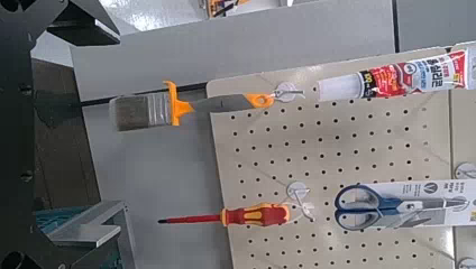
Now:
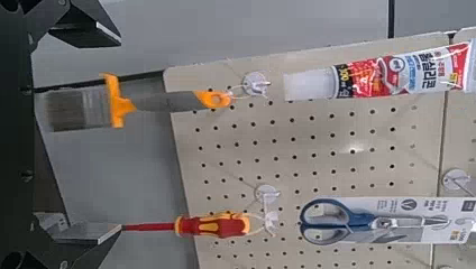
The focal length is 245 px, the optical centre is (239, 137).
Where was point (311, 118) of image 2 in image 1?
[335, 120]
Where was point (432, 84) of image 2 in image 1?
[440, 83]
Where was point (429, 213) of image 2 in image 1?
[449, 195]
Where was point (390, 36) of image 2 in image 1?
[397, 51]
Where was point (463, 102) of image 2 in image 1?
[464, 104]
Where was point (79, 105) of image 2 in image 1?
[143, 108]
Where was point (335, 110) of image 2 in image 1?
[355, 113]
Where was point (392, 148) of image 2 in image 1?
[407, 146]
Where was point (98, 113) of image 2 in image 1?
[159, 114]
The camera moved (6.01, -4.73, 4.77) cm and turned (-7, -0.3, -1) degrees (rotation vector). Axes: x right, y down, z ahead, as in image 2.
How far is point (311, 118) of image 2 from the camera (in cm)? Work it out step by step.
In image 1: (335, 120)
Lens distortion: small
Without the rotation = (335, 120) rotated by (7, 0.3, 1) degrees = (339, 91)
Parallax in x = 339 - 311 = 28 px
Pixels from centre = 339 - 239 = 100 px
Depth = (focal length · move right - pixels from centre · move ahead) / parallax = (245 · 6.01 - 100 · 4.77) / 28 = (1472.45 - 477) / 28 = 995.45 / 28 = 35.6 cm
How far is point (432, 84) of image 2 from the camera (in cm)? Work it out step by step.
In image 1: (440, 83)
Lens distortion: small
Without the rotation = (440, 83) rotated by (7, 0.3, 1) degrees = (450, 54)
Parallax in y = 54 - 84 = -30 px
Pixels from centre = 54 - 137 = -83 px
Depth = (focal length · move down - pixels from centre · move ahead) / parallax = (245 · (-4.73) - (-83) · 4.77) / (-30) = (-1158.85 - (-395.91)) / (-30) = -762.94 / (-30) = 25.4 cm
